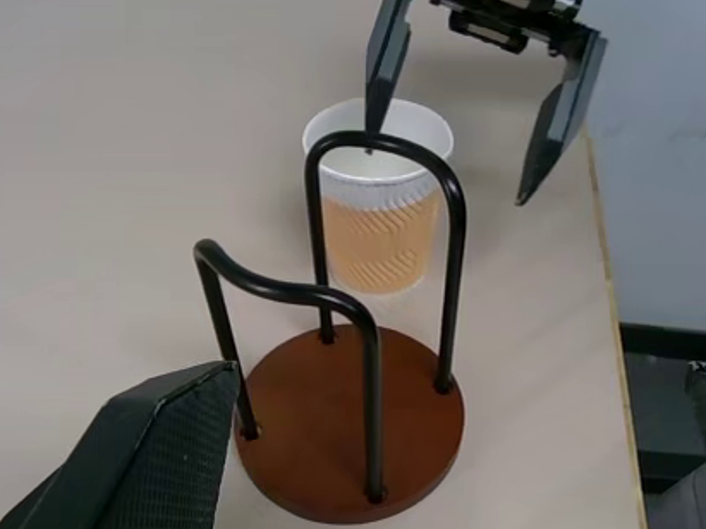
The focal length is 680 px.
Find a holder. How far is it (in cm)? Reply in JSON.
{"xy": [308, 389], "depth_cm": 32.0}
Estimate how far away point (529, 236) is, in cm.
40.4
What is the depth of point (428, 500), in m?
0.292
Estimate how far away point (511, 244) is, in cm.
40.0
